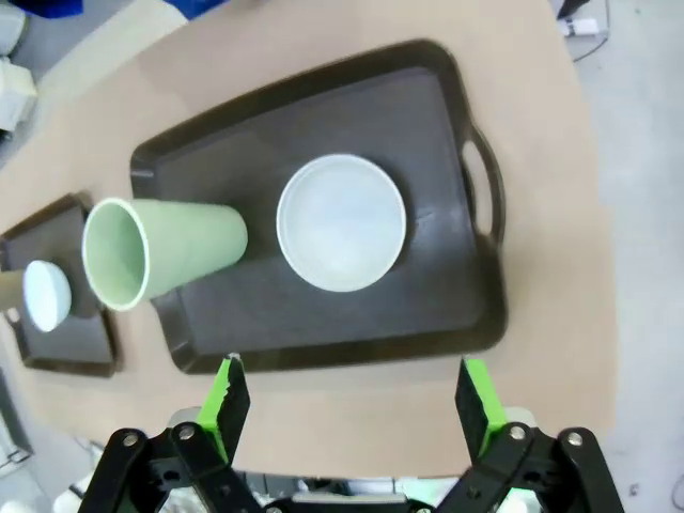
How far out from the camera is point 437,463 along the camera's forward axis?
39.2cm

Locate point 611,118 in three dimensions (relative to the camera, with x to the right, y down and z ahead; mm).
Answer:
(889, -492, 1027)

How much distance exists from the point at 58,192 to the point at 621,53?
162.8 centimetres

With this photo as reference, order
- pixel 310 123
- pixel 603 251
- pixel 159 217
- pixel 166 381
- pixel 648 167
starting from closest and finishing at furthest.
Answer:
pixel 159 217, pixel 603 251, pixel 310 123, pixel 166 381, pixel 648 167

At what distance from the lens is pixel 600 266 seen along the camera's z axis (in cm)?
31.5

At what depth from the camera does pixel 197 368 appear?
44.4 cm

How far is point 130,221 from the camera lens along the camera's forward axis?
302 millimetres

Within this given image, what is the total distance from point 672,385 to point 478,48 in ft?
4.96

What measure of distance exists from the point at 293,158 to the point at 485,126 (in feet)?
0.63

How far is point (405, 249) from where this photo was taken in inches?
14.39

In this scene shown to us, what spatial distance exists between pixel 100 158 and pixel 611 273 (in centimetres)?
65.0

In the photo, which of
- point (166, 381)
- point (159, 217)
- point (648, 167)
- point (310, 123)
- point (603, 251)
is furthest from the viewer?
point (648, 167)

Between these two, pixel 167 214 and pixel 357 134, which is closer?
pixel 167 214

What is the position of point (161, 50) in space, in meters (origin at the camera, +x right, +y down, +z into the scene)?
(-0.242, -0.279, 0.413)

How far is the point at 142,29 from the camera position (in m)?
1.40

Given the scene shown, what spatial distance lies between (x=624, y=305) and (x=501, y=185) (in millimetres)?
1184

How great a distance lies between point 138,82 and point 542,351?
0.58 meters

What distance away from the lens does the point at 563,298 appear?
33.0 centimetres

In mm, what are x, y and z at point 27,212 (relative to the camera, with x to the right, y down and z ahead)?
(-608, -99, 554)

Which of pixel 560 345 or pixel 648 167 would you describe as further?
pixel 648 167

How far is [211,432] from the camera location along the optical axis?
0.322 feet

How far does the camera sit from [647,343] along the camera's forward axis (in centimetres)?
108.9

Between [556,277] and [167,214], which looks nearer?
[167,214]
